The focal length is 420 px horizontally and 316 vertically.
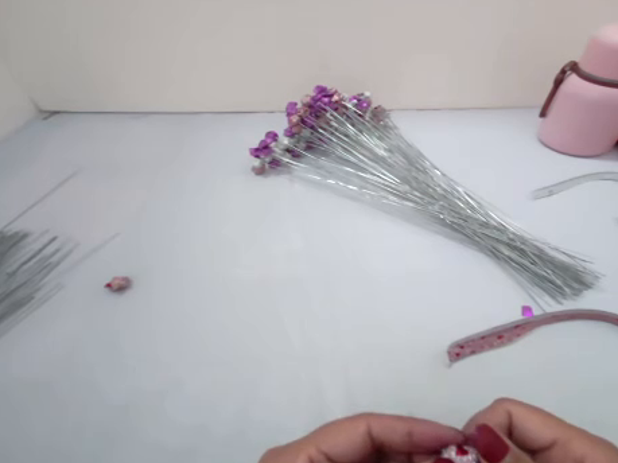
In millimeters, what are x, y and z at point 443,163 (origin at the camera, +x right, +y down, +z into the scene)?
(136, -90, 402)

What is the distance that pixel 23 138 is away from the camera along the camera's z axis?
1.557ft

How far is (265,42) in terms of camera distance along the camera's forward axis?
92.5 centimetres

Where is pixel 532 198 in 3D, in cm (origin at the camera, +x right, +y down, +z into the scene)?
(20.2, -3.8, 35.7)

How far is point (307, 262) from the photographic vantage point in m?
0.329

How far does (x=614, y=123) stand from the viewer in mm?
372

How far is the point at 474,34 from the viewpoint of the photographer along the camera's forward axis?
86.4cm

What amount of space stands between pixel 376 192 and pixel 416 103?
41.0 centimetres

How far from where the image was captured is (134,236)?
0.359 meters

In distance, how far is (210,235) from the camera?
1.163ft

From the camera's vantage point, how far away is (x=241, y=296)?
31.6 centimetres

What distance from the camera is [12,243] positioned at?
0.365 m

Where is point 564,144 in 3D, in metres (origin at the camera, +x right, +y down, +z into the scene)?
(0.270, -0.118, 0.400)
